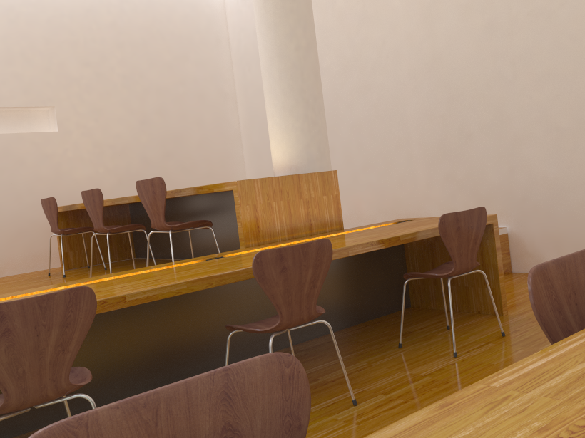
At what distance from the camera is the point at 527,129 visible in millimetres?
4843

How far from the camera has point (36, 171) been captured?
642 cm

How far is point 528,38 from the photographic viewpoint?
4729 mm

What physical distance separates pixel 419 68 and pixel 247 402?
515 cm

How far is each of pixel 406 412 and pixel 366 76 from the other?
426 centimetres

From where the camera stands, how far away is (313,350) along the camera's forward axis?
351 cm

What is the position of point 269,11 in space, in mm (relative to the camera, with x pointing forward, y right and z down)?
(4399, -162, -1457)

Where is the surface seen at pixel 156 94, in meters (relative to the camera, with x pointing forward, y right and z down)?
(7.25, -1.55, -1.43)

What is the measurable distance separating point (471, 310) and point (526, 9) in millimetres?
2403

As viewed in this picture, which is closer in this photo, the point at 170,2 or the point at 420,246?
the point at 420,246

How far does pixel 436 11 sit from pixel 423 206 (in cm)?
172

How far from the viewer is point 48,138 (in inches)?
256

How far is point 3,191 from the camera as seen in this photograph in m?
6.24

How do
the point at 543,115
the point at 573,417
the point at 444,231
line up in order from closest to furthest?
the point at 573,417
the point at 444,231
the point at 543,115

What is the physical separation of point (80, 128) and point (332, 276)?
3980 millimetres

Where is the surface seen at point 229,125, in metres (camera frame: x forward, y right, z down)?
(7.83, -0.78, -1.16)

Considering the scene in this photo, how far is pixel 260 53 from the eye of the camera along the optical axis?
4.52 m

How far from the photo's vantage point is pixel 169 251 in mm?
5885

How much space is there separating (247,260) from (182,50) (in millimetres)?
5172

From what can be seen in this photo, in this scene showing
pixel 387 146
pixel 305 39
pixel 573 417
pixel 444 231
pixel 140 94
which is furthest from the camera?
pixel 140 94

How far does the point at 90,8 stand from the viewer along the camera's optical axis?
6.81 metres

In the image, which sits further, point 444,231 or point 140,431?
point 444,231

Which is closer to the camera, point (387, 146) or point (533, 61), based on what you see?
point (533, 61)
